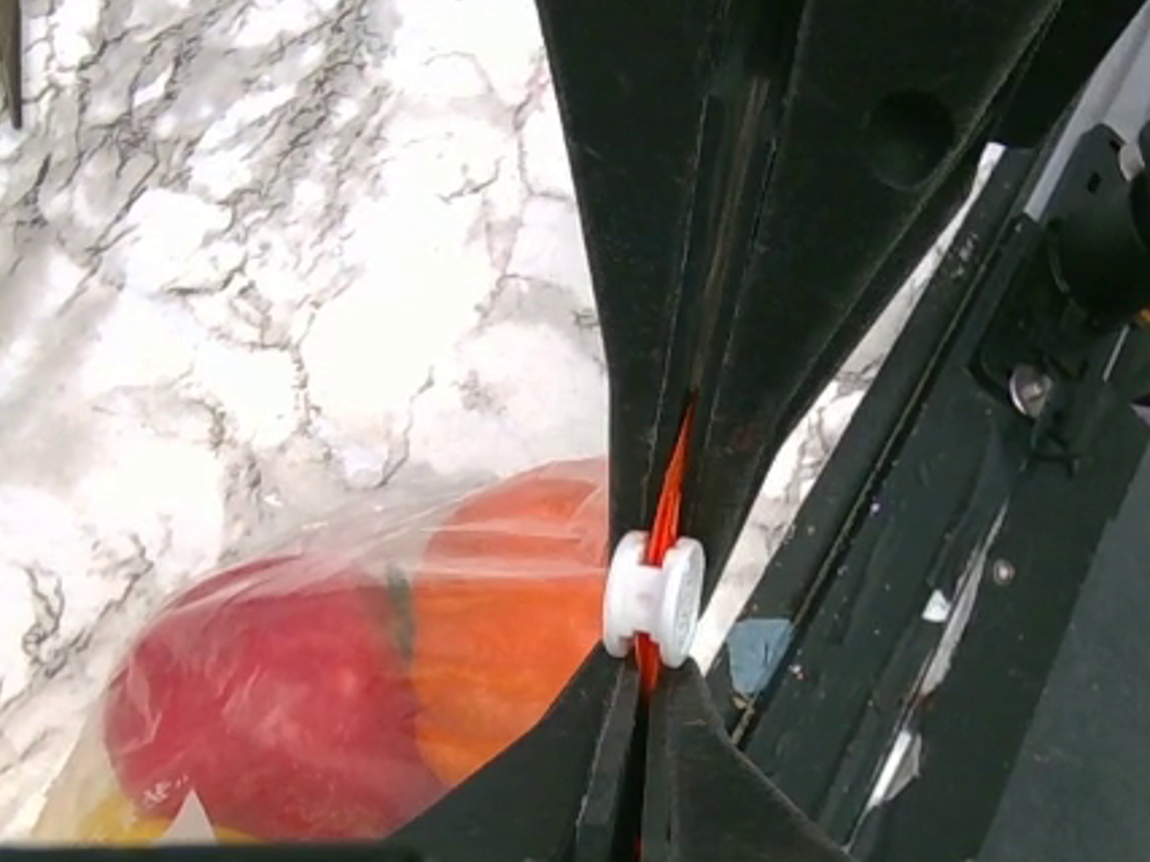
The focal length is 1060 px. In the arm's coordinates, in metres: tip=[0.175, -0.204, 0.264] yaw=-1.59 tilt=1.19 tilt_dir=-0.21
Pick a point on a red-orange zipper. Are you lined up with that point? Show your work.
Red-orange zipper: pixel (671, 480)
Going straight down, the gripper lands at: (369, 777)
Error right in the picture ≈ -0.006 m, ignoring height (the point only appears right of the landing spot because of the viewpoint)
Error up in the picture ≈ 0.021 m
Picture right, in the arm's axes = (cos(yaw), sin(yaw)) = (cos(-1.59), sin(-1.59)) = (-0.019, -1.000)
Picture up, in the arm's axes = (-sin(yaw), cos(yaw)) = (1.000, -0.019)
Move = error right · picture right + error up · picture up = -0.006 · (-0.019, -1.000) + 0.021 · (1.000, -0.019) = (0.021, 0.006) m
Target = tip + move = (0.175, -0.204) + (0.021, 0.006) = (0.196, -0.198) m
Distance to move = √(0.021² + 0.006²) = 0.022 m
Lined up (within 0.02 m)? 0.022 ≥ 0.02, so no
